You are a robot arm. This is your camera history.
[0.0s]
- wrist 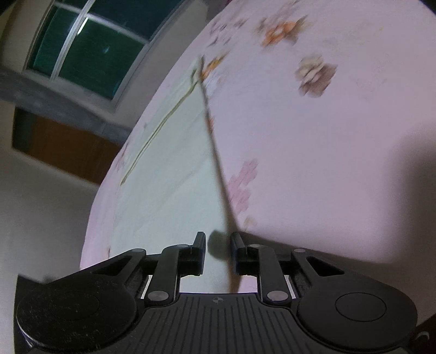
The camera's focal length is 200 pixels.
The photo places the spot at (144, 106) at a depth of 1971 mm.
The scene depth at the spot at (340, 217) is 97 mm.
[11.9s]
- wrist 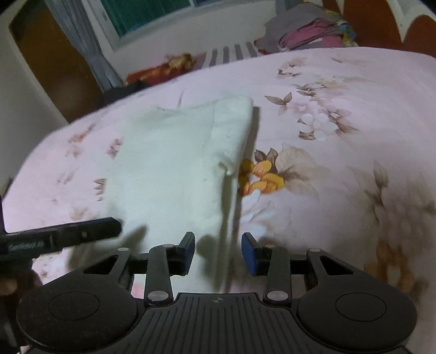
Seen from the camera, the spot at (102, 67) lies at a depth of 1433 mm.
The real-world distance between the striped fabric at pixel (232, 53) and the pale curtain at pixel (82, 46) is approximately 1370 mm.
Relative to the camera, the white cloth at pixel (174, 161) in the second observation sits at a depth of 212 mm.
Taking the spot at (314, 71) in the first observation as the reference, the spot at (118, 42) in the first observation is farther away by 1304 mm.
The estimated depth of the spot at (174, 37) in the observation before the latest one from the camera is 1524 mm.
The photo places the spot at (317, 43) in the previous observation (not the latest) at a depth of 137 mm.
